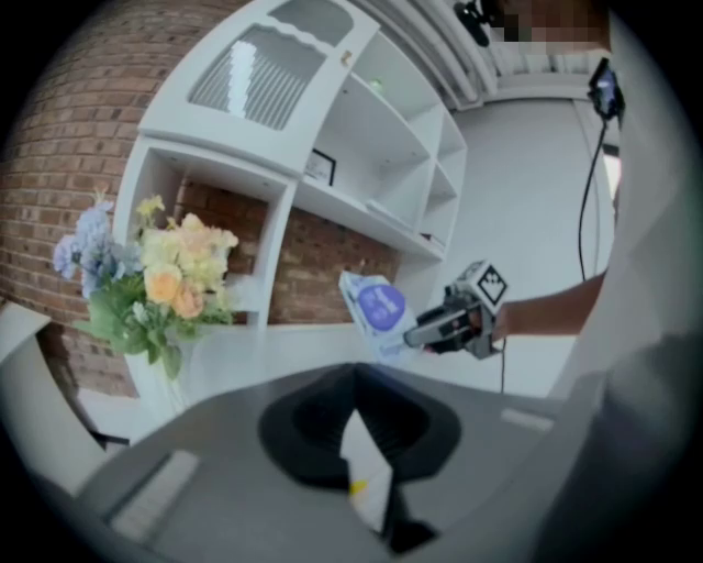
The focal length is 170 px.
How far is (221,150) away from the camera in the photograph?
6.89 inches

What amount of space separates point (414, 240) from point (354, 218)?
0.220 metres

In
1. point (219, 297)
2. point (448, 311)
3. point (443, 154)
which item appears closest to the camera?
point (219, 297)

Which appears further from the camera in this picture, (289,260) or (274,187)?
(289,260)

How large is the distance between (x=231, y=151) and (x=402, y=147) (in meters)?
0.549

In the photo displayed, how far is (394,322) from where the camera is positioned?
0.252 meters

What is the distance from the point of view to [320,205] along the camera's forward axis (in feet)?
1.371

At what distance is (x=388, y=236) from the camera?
0.612 metres

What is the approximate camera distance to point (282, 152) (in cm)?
22.3

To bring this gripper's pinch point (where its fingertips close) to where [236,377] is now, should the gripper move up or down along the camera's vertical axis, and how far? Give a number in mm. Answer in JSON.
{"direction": "down", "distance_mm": 101}

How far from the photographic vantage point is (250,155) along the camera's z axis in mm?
200

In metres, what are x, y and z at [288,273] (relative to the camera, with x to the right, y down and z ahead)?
(-0.252, -0.036, 0.619)

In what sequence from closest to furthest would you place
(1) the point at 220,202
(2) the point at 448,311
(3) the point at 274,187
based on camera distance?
(2) the point at 448,311, (3) the point at 274,187, (1) the point at 220,202

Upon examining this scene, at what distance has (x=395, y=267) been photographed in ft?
3.284

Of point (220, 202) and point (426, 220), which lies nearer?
point (220, 202)

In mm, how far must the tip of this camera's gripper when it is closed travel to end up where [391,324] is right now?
151

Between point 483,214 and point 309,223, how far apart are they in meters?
1.017

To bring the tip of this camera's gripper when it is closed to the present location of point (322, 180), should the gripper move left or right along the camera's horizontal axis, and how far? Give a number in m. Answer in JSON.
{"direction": "left", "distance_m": 0.109}

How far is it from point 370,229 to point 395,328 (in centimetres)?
40.0

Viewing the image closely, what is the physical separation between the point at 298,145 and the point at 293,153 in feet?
0.058

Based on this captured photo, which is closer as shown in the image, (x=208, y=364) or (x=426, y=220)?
(x=208, y=364)

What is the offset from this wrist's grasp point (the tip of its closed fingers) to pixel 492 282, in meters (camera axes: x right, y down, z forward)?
(0.210, -0.054, 0.104)

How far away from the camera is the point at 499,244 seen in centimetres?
75.3

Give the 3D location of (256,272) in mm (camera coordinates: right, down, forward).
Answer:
(-260, -28, 408)

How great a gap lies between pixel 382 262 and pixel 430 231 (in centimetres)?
30.0

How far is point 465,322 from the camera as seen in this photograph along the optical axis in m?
0.228

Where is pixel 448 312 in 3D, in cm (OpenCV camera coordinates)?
(15.5, 5.0, 24.5)
